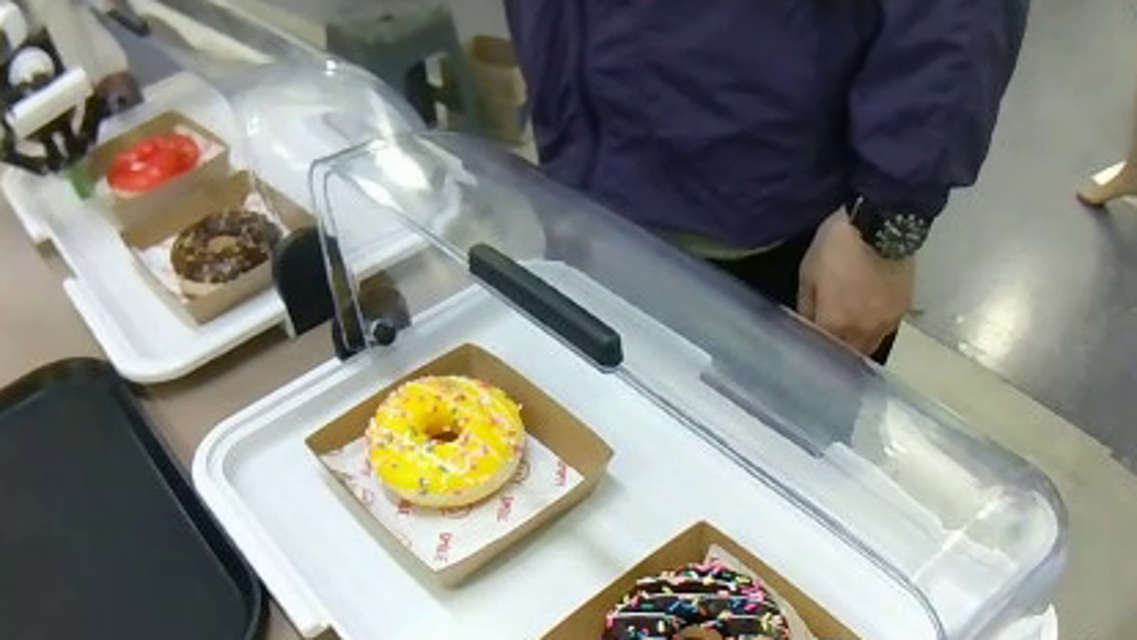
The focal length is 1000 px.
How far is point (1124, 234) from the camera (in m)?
1.870
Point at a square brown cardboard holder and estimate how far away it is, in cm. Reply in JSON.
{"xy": [553, 427], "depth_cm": 59.9}
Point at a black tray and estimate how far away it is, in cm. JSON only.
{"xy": [28, 564], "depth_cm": 59.4}
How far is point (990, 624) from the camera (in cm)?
33.3
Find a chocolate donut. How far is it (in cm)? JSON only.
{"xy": [701, 627], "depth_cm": 46.5}
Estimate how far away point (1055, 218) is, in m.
1.935
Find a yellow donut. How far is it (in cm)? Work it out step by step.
Pixel: (443, 435)
Opposite edges: (369, 442), (525, 442)
Apparent size = 525 - 369 = 156 px
Physical size ≈ 9.3 cm
Depth = focal length · physical size / apparent size = 1000 · 9.3 / 156 = 59.6 cm
